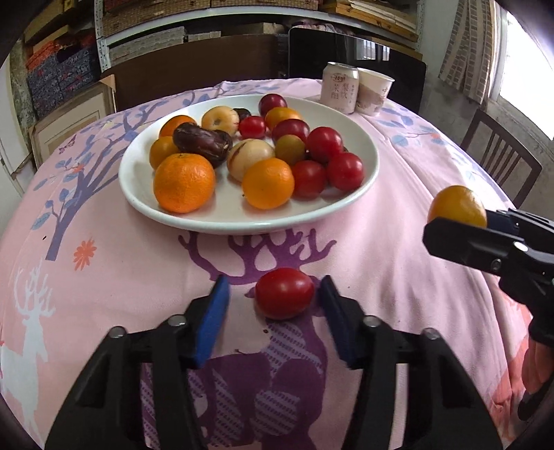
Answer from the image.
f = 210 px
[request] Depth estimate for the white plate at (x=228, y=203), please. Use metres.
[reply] 0.160 metres
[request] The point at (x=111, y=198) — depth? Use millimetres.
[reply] 171 millimetres
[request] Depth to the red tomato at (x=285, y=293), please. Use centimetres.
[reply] 10.1 centimetres
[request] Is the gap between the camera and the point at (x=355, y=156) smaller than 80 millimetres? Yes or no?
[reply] no
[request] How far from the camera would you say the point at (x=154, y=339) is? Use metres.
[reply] 0.062 metres
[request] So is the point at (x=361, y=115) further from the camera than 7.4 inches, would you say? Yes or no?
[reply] yes
